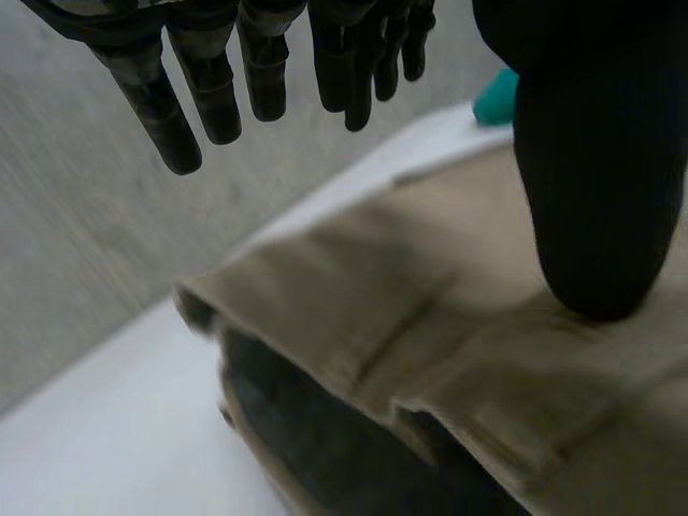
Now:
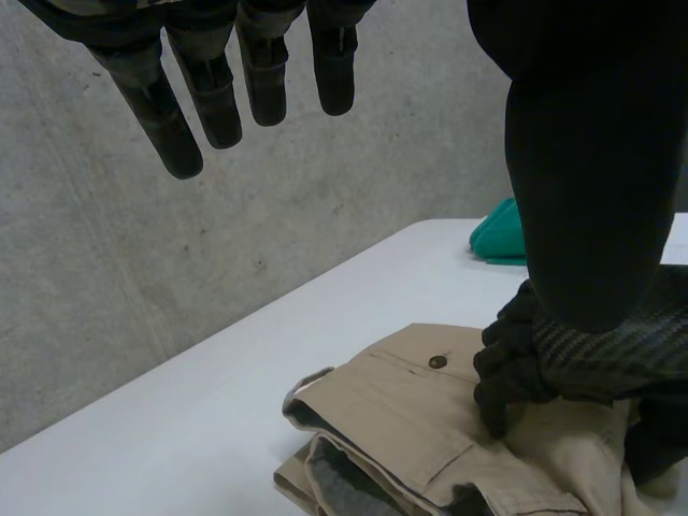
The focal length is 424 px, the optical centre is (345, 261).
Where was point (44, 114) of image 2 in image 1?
out of view
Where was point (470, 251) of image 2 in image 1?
[472, 124]
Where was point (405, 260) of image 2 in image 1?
[401, 157]
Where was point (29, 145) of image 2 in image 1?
out of view
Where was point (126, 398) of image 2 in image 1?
[97, 358]
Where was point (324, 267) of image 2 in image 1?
[312, 187]
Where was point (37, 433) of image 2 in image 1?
[8, 411]
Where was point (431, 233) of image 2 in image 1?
[430, 126]
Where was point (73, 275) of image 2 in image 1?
[6, 230]
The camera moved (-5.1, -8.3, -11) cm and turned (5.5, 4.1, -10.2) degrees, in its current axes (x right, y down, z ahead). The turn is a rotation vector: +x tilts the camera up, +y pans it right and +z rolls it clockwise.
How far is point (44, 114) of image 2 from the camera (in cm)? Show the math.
Match in image 1: out of view, so can't triangulate
Depth ≈ 54.7 cm
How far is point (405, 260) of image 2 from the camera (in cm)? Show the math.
Match in image 1: (401, 157)
Lens distortion: small
With the camera's turn undone = (401, 157) rotated by (-5.5, -4.1, 10.2) degrees = (383, 208)
Parallax in y = 208 - 260 = -52 px
Pixels from centre = 208 - 261 = -53 px
Depth = (focal length · move down - pixels from centre · move ahead) / parallax = (424 · (-8.3) - (-53) · (-11)) / (-52) = (-3519.2 - 583) / (-52) = -4102.2 / (-52) = 78.9 cm
